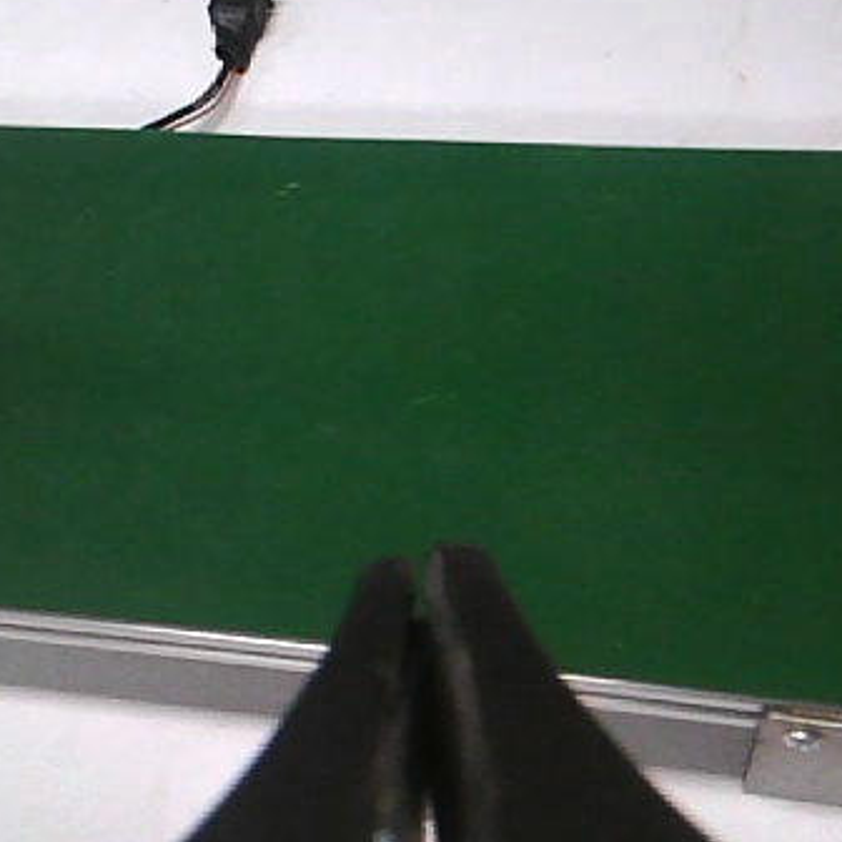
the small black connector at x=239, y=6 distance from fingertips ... 40 centimetres
